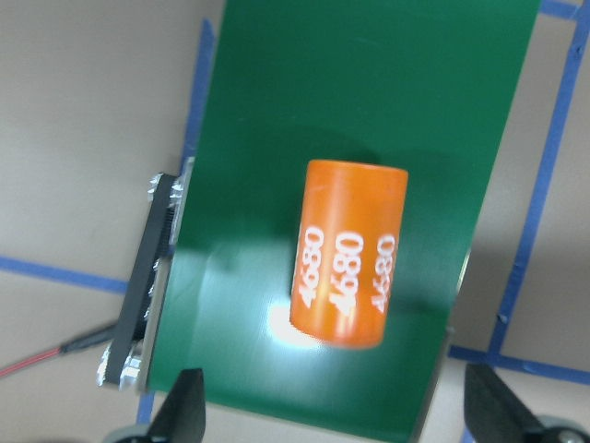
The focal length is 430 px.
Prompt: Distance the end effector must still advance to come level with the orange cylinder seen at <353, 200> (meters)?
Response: Approx. 0.020 meters

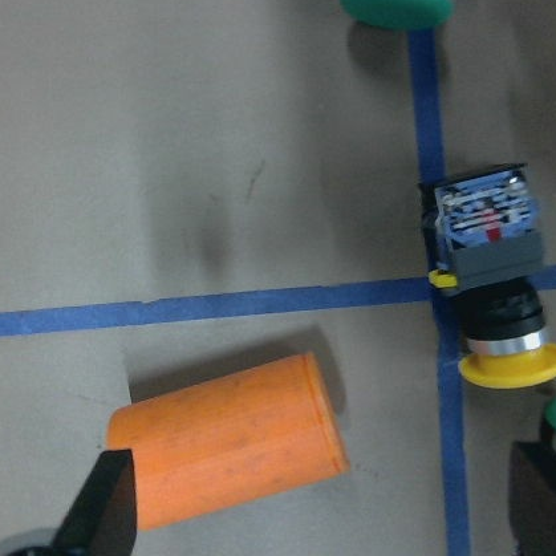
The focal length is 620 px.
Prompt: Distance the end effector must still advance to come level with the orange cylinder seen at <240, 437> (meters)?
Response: Approx. 0.050 meters

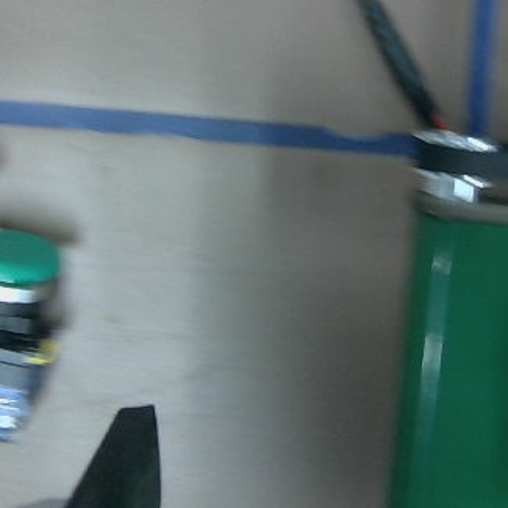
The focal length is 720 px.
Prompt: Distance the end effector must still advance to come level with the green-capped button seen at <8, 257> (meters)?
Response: Approx. 0.122 meters

